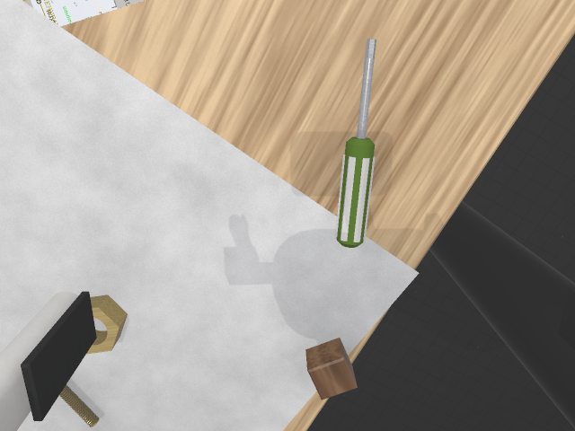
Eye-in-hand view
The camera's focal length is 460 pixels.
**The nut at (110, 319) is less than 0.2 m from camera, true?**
no

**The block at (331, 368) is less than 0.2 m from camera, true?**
no

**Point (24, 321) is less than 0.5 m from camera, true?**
yes

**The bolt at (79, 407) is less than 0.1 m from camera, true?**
no

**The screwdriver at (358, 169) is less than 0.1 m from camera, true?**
no

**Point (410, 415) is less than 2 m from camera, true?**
yes

